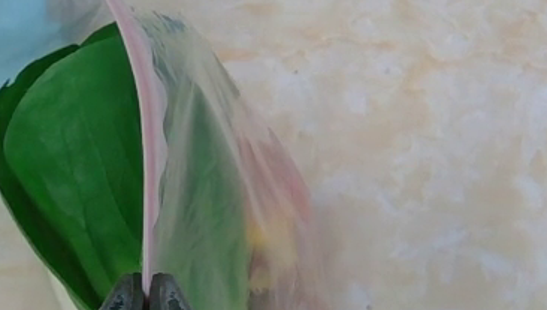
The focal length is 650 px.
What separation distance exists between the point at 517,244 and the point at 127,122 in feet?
1.10

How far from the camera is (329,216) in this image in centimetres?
45.6

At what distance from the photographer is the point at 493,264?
1.461 feet

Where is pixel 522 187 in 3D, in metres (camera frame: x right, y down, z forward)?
(0.164, 0.023, 0.465)

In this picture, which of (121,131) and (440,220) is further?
(440,220)

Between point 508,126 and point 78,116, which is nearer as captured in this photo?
point 78,116

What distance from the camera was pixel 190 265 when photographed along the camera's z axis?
0.17 metres

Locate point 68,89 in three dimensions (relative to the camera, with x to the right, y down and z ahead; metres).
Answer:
(-0.062, -0.020, 0.190)

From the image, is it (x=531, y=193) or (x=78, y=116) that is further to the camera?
(x=531, y=193)

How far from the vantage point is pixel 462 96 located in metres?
0.49

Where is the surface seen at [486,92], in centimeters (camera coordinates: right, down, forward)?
(14.8, -4.3, 49.2)

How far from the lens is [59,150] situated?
0.19 metres

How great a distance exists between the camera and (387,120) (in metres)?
0.48

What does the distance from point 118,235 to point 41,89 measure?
5.2 cm

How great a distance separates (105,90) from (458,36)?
0.37 metres

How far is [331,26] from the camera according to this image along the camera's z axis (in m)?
0.51

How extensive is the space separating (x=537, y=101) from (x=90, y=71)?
381mm

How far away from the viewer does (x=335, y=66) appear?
0.50m

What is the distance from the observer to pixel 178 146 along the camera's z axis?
0.17 meters

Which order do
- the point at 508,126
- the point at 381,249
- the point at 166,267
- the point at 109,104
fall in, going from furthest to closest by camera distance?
the point at 508,126
the point at 381,249
the point at 109,104
the point at 166,267

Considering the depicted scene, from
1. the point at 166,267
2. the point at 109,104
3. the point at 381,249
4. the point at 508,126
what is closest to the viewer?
the point at 166,267

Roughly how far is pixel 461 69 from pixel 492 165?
75 millimetres

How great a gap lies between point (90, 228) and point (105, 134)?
3.1 centimetres
